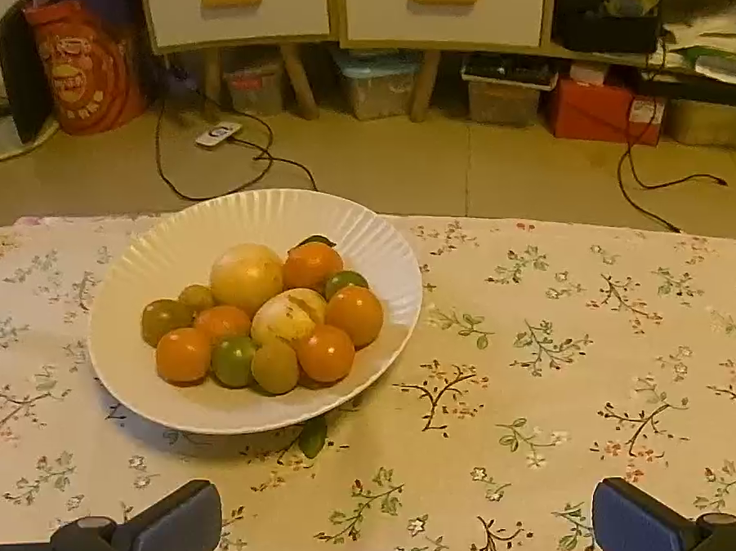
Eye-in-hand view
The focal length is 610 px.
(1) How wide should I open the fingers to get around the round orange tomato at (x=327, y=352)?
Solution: 3.0 cm
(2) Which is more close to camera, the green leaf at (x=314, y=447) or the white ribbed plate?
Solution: the green leaf
